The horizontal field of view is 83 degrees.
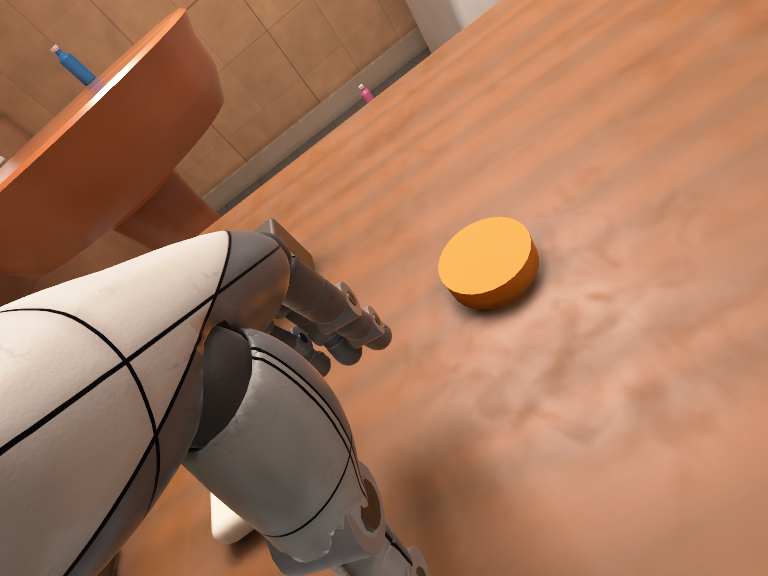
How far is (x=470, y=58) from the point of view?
49.1 centimetres

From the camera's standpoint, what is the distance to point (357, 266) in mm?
381

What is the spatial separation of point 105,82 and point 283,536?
128.8cm

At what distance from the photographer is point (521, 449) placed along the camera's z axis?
220 mm

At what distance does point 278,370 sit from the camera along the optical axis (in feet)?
0.283

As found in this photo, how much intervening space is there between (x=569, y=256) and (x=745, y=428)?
0.125 metres

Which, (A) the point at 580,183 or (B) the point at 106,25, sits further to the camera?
(B) the point at 106,25

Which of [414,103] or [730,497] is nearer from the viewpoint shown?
[730,497]

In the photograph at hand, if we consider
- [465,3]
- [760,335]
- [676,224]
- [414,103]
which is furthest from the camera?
[465,3]

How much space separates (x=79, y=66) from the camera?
1.550 m

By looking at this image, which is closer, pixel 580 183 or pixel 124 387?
pixel 124 387

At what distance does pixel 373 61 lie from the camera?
8.577ft

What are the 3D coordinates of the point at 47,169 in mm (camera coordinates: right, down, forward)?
(-769, -271, 989)

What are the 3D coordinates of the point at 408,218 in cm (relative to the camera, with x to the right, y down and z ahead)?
(2.2, -6.1, 38.1)

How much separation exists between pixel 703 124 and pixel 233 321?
0.316 meters

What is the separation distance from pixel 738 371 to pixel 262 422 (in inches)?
8.25

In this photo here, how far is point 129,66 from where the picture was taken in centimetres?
99.8

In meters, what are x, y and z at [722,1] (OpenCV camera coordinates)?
(0.256, -0.217, 0.327)

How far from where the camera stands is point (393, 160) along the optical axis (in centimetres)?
45.2

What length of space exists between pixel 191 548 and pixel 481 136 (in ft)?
1.307

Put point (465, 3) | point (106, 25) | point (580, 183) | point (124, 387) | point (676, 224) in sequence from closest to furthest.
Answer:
point (124, 387) → point (676, 224) → point (580, 183) → point (465, 3) → point (106, 25)

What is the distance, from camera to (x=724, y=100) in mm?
275

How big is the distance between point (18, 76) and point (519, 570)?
3060 millimetres
